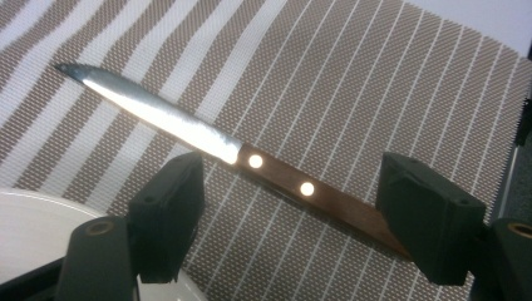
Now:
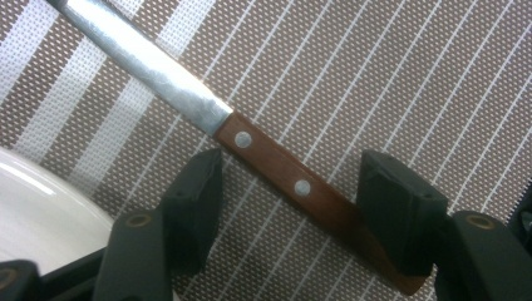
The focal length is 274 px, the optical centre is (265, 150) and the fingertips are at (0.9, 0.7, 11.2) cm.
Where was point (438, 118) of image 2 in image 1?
[413, 147]
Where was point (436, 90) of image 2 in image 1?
[407, 127]
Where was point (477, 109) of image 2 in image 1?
[441, 139]
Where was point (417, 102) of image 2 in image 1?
[394, 136]
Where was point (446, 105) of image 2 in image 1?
[417, 138]
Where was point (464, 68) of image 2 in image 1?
[425, 110]
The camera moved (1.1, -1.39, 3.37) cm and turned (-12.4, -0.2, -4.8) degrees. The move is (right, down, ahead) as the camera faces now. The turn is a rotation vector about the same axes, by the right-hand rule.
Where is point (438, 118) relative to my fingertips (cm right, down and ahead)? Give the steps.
Same point in image 1: (413, 147)
Lens distortion: small
With the camera's turn undone = (413, 147) rotated by (12.4, 0.2, 4.8) degrees = (420, 100)
Shift in x = 420 − 438 = -18 px
Pixels from centre = 420 − 265 = 155 px
Depth = (focal length × move right − pixels from centre × move ahead) ÷ shift = (274 × 1.1 − 155 × 3.37) ÷ (-18) = (301.4 − 522.35) ÷ (-18) = -220.95 ÷ (-18) = 12.3 cm
Right of the camera = (x − centre x) × depth ÷ focal length = (438 − 265) × 12.3 ÷ 274 = 7.8 cm
Down from the camera = (y − centre y) × depth ÷ focal length = (118 − 150) × 12.3 ÷ 274 = -1.4 cm
From the fingertips = (right, down, depth) − fingertips = (7.8, -1.4, 12.3) − (0.9, 0.7, 11.2) = (6.9, -2.1, 1.1) cm
Between the fingers? no
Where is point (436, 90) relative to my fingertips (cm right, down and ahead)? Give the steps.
Same point in image 1: (407, 127)
Lens distortion: small
With the camera's turn undone = (407, 127) rotated by (12.4, 0.2, 4.8) degrees = (418, 78)
Shift in x = 418 − 436 = -18 px
Pixels from centre = 418 − 265 = 153 px
Depth = (focal length × move right − pixels from centre × move ahead) ÷ shift = (274 × 1.1 − 153 × 3.37) ÷ (-18) = (301.4 − 515.61) ÷ (-18) = -214.21 ÷ (-18) = 11.9 cm
Right of the camera = (x − centre x) × depth ÷ focal length = (436 − 265) × 11.9 ÷ 274 = 7.4 cm
Down from the camera = (y − centre y) × depth ÷ focal length = (90 − 150) × 11.9 ÷ 274 = -2.6 cm
From the fingertips = (right, down, depth) − fingertips = (7.4, -2.6, 11.9) − (0.9, 0.7, 11.2) = (6.5, -3.3, 0.7) cm
Between the fingers? no
